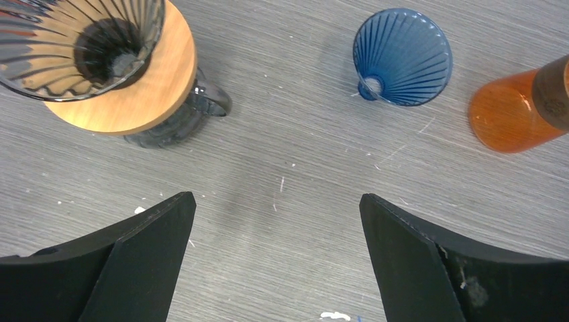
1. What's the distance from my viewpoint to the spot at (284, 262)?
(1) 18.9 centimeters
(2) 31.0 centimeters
(2) 31.0 centimeters
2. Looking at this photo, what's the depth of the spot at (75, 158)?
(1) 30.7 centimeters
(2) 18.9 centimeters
(1) 30.7 centimeters
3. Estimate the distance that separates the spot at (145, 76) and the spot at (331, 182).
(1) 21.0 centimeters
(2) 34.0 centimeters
(1) 21.0 centimeters
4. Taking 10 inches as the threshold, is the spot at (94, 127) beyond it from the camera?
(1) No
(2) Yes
(1) No
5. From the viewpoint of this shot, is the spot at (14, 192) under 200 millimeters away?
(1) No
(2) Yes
(1) No
